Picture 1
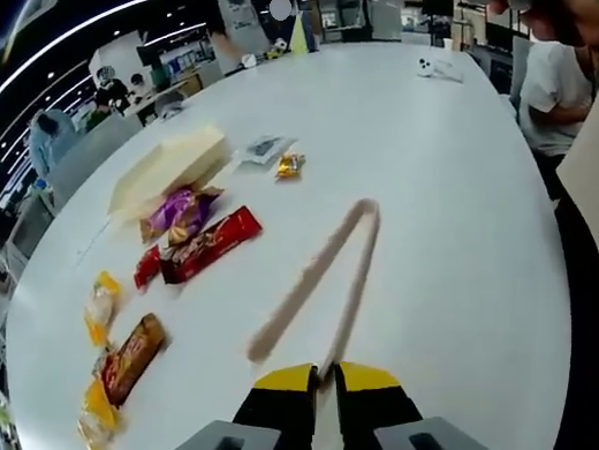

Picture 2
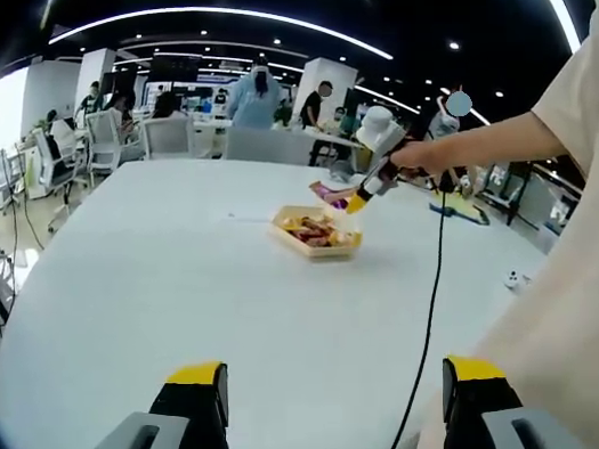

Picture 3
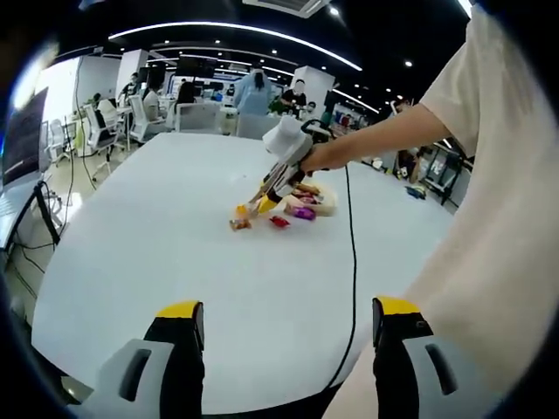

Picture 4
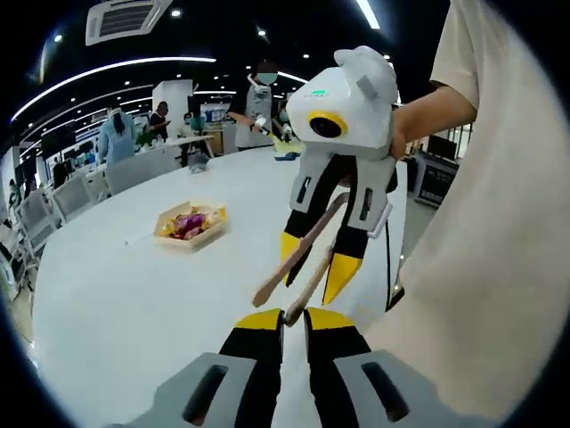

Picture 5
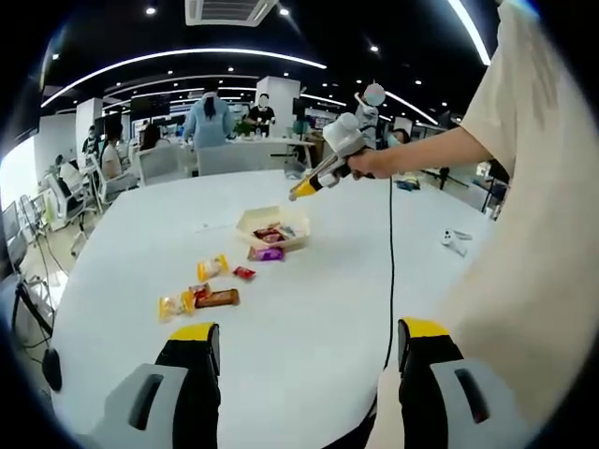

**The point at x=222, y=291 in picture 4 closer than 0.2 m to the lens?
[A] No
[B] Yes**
[A] No

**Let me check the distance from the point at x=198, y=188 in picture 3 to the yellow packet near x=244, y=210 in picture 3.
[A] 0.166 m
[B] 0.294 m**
[A] 0.166 m

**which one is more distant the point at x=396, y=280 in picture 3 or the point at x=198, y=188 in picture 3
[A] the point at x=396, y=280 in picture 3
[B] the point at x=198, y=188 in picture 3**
[B] the point at x=198, y=188 in picture 3

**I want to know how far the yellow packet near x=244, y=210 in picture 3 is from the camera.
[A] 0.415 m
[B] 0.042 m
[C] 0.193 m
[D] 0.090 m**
[A] 0.415 m

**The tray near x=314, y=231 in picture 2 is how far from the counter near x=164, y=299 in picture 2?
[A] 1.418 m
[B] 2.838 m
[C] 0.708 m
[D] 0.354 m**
[D] 0.354 m

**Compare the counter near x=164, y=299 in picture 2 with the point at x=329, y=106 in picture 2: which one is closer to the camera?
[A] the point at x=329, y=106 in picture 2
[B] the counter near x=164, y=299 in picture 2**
[B] the counter near x=164, y=299 in picture 2

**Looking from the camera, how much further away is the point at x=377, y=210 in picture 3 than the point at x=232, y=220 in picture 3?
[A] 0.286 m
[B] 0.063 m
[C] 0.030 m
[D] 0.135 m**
[A] 0.286 m

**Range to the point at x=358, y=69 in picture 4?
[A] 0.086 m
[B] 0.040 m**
[A] 0.086 m

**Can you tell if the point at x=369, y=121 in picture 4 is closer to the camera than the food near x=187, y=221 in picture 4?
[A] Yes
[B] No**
[A] Yes

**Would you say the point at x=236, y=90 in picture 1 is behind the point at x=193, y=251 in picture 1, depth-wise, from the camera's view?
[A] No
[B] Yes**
[B] Yes

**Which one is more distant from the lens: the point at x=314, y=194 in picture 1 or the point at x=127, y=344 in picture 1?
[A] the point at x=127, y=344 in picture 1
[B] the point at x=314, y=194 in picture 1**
[B] the point at x=314, y=194 in picture 1

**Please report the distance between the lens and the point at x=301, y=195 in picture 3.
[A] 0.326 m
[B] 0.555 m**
[B] 0.555 m

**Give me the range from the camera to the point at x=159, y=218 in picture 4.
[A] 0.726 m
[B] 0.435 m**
[B] 0.435 m

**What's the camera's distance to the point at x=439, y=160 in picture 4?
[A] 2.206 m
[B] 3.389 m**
[A] 2.206 m

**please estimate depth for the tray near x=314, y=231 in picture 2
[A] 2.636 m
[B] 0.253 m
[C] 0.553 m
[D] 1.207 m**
[C] 0.553 m

